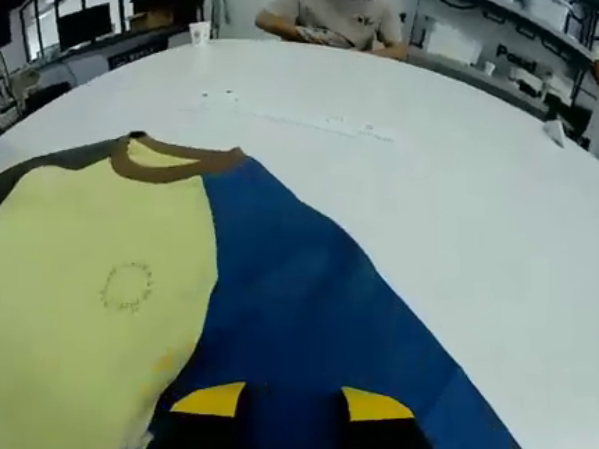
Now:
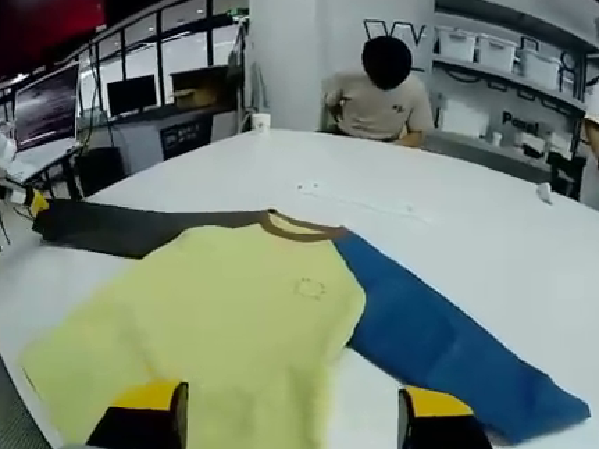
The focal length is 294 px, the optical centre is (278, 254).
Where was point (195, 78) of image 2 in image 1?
[154, 2]
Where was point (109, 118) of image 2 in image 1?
[60, 54]
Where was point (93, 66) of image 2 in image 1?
[53, 4]
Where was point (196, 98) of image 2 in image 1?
[150, 20]
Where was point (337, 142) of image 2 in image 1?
[289, 47]
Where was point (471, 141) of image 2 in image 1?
[460, 66]
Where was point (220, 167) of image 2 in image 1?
[125, 85]
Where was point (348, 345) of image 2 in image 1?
hidden
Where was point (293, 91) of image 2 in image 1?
[260, 6]
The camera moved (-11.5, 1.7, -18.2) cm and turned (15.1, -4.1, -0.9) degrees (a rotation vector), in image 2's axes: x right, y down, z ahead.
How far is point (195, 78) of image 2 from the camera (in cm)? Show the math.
Match in image 1: (154, 2)
Lens distortion: too large to triangulate
Estimated depth: about 293.9 cm
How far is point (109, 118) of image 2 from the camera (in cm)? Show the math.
Match in image 1: (60, 54)
Lens distortion: too large to triangulate
Estimated depth: about 237.0 cm
